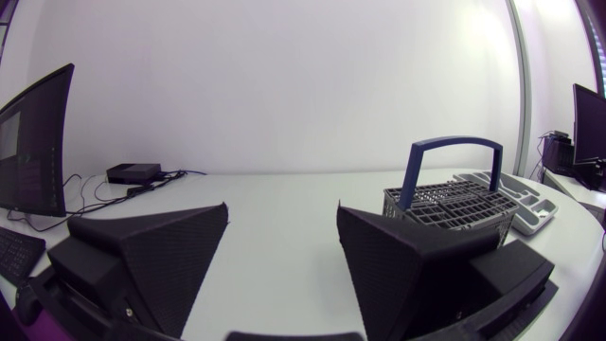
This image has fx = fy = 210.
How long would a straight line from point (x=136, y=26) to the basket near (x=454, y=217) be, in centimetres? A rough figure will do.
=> 121 cm.
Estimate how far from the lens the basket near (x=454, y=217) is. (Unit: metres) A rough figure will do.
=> 0.21 m.
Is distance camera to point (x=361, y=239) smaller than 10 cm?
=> Yep.
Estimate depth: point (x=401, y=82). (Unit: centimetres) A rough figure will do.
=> 75 cm.
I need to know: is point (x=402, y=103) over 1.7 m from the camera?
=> Nope.
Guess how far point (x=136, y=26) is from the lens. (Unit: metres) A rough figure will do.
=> 0.65 m.
